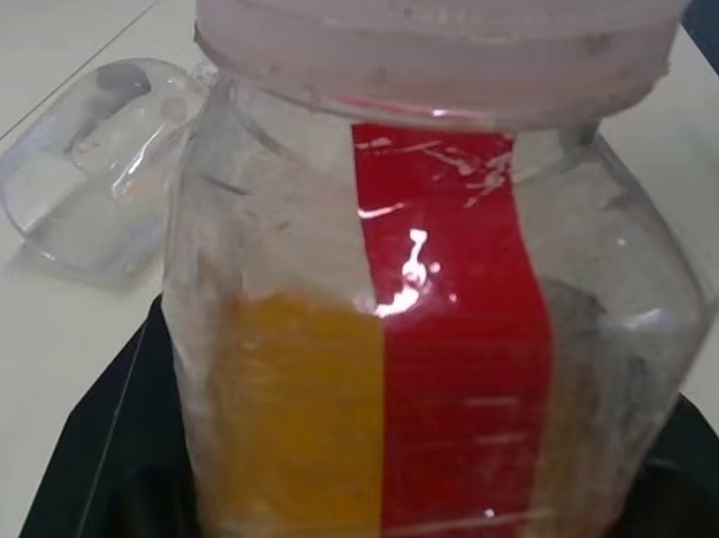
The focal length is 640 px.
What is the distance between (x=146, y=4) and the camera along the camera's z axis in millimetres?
505

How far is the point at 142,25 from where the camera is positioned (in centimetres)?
46.7

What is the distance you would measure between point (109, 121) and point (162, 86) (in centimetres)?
2.6

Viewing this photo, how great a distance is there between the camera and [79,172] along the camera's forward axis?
0.245 meters

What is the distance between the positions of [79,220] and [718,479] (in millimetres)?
234

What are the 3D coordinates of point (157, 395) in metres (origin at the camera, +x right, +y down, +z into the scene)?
(-0.020, 0.013, 0.064)

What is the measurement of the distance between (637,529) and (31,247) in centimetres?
26.2

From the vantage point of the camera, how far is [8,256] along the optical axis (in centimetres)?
26.2

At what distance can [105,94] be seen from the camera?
0.243 m

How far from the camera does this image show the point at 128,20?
0.476 m

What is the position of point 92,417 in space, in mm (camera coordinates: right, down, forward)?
(-28, 16, 66)

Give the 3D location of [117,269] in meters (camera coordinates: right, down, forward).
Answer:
(-0.097, 0.000, 0.250)

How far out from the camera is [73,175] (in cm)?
24.5

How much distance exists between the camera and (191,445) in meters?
0.060

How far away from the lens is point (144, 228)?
258 mm
